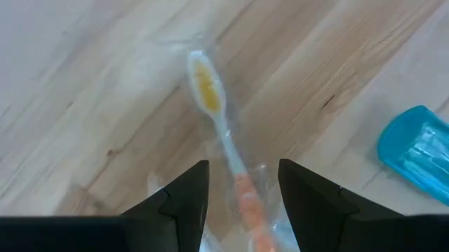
- From this vantage point, how far off is the toothbrush?
1) 0.117 m
2) 0.166 m
- 1) 0.117 m
- How far left/right must the TCP travel to sit in line with the toothbrush?
1) 0.020 m to the right
2) 0.020 m to the left
- 2) 0.020 m to the left
- To get the toothbrush straight ahead of the gripper, up or down in its camera view?
1) down
2) up
- 2) up
